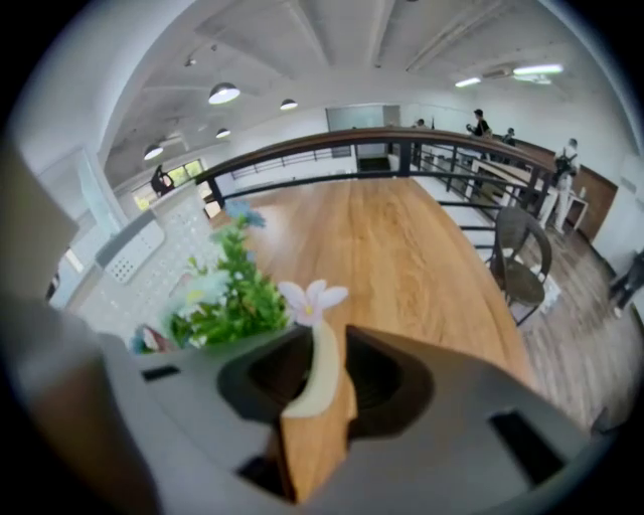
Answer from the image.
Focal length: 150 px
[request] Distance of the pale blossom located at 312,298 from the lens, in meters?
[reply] Its depth is about 0.243 m.
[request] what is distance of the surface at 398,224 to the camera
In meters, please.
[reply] It's 0.360 m away.
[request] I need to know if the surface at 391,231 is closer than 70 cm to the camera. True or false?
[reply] True.
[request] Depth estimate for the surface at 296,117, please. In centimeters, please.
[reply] The camera is 480.6 cm from the surface at 296,117.
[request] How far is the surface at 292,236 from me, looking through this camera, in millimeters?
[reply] Approximately 403 mm.
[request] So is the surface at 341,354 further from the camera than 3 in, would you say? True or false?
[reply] True.
